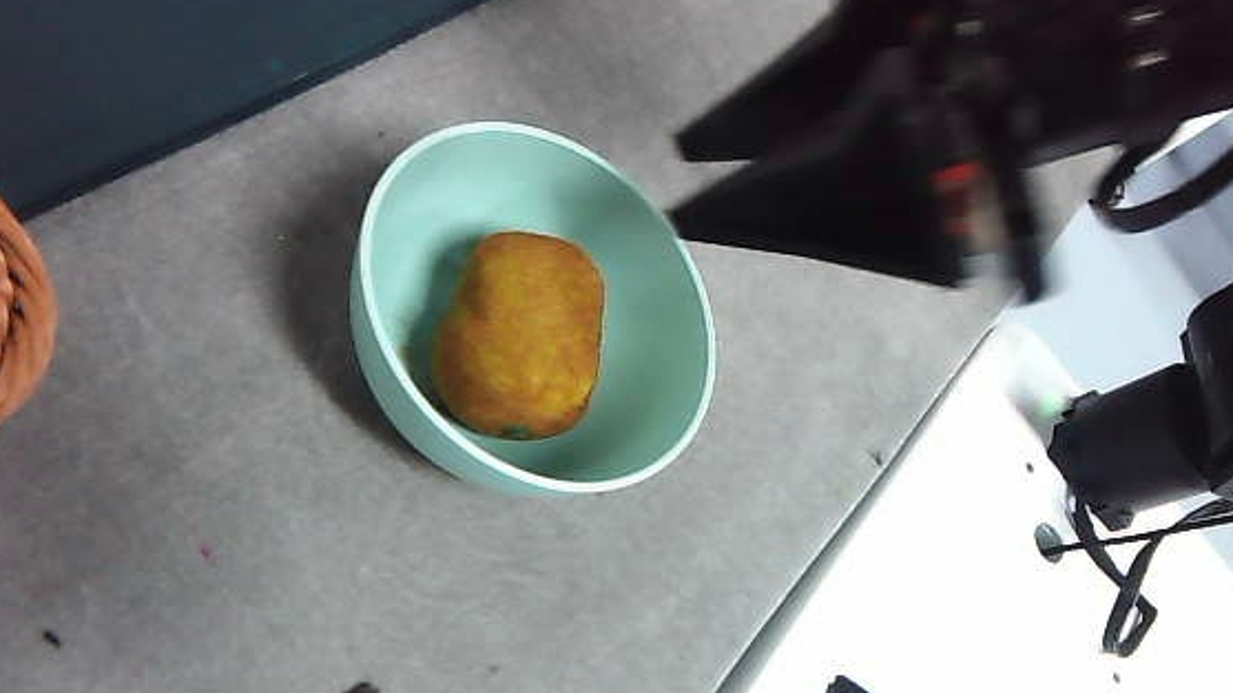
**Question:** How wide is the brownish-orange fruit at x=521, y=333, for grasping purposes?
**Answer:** It measures about 5.1 cm.

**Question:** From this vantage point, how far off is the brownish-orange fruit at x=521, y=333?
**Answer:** Estimated at 30.7 cm.

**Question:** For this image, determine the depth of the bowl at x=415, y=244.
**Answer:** Roughly 33.1 cm from the viewpoint.

